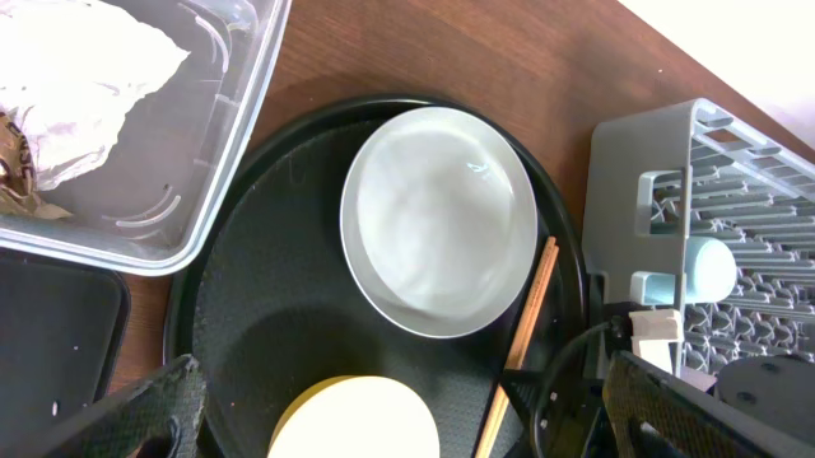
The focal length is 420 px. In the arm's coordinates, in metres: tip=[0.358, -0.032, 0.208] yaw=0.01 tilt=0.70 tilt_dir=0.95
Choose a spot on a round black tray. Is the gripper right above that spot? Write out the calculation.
Round black tray: pixel (278, 325)
Going straight down, the gripper lands at: (269, 302)
Gap right in the picture ≈ 0.007 m
Gap up in the picture ≈ -0.016 m
Picture right, in the arm's axes = (cos(yaw), sin(yaw)) = (cos(0.01), sin(0.01)) = (1.000, 0.010)
Picture up, in the arm's axes = (-sin(yaw), cos(yaw)) = (-0.010, 1.000)
Move = gap right × picture right + gap up × picture up = 0.007 × (1.000, 0.010) + (-0.016) × (-0.010, 1.000) = (0.007, -0.016) m
New position = tip + move = (0.358, -0.032) + (0.007, -0.016) = (0.365, -0.048) m
Length of the move = √(0.007² + (-0.016)²) = 0.017 m
Lined up (within 0.02 m)? 0.017 < 0.02, so yes
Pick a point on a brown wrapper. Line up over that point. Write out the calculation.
Brown wrapper: pixel (21, 202)
Going straight down, the gripper lands at: (269, 302)
Gap right in the picture ≈ -0.124 m
Gap up in the picture ≈ 0.054 m
Picture right, in the arm's axes = (cos(yaw), sin(yaw)) = (cos(0.01), sin(0.01)) = (1.000, 0.010)
Picture up, in the arm's axes = (-sin(yaw), cos(yaw)) = (-0.010, 1.000)
Move = gap right × picture right + gap up × picture up = -0.124 × (1.000, 0.010) + 0.054 × (-0.010, 1.000) = (-0.125, 0.053) m
New position = tip + move = (0.358, -0.032) + (-0.125, 0.053) = (0.233, 0.021) m
Length of the move = √((-0.125)² + 0.053²) = 0.136 m
Lined up before the move (within 0.02 m)? 0.136 ≥ 0.02, so no
